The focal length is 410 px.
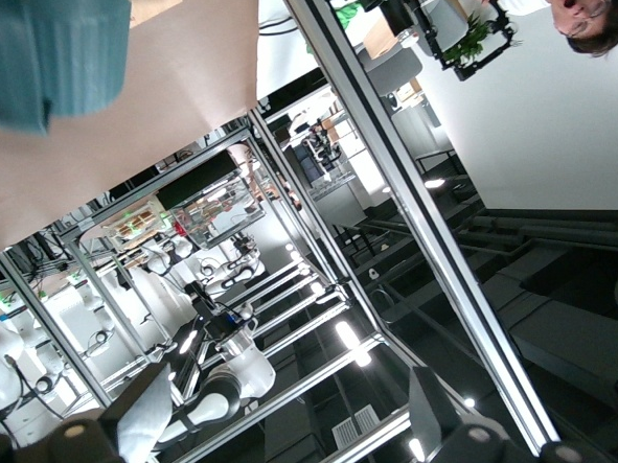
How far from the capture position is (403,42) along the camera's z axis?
4.181ft

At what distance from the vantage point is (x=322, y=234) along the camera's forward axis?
1.815 m

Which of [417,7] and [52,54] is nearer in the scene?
[52,54]

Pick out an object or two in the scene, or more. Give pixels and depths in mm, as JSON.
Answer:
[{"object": "cup", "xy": [53, 43], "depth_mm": 165}]

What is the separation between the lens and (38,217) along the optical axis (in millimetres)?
1481

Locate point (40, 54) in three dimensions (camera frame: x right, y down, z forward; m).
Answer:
(-0.107, -0.070, 0.163)

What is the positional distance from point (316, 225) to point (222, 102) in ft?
2.182

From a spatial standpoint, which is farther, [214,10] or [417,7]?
[417,7]

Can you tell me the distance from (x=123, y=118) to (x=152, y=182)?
4.429 ft

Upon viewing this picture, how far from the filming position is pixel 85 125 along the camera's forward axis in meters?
0.969

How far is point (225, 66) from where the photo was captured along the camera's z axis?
1.117 metres

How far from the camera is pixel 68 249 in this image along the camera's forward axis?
2.309 meters

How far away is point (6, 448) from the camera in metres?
0.099

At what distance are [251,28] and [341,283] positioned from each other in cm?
115.7

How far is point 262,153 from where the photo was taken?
247.7 cm

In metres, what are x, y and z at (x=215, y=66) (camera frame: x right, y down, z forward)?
(-0.246, -0.437, 1.078)

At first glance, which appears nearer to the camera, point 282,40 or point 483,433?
point 483,433

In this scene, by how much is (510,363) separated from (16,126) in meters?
0.677
